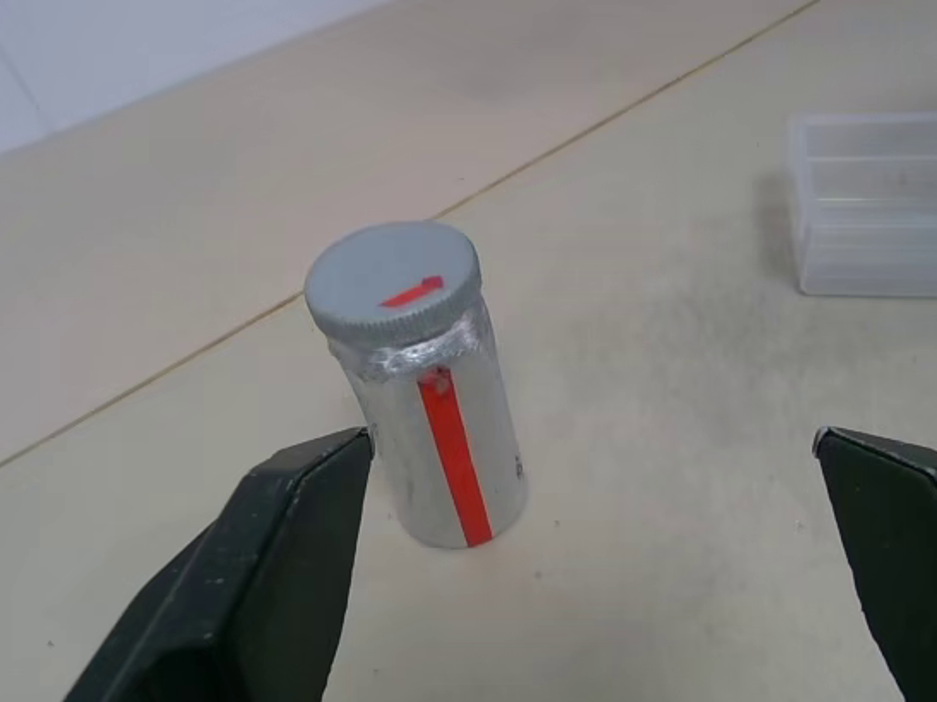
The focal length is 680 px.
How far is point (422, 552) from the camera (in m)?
0.25
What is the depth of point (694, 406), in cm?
27.6
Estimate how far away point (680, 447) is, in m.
0.26
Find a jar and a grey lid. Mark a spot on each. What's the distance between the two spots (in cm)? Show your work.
Jar: at (442, 449), depth ≈ 21.0 cm
Grey lid: at (393, 285), depth ≈ 18.5 cm
Offset across the image ≈ 4.8 cm
Depth offset = 21.0 − 18.5 = 2.5 cm
Distance = √(offset across the image² + depth offset²) = √(4.8² + 2.5²) = 5.4 cm
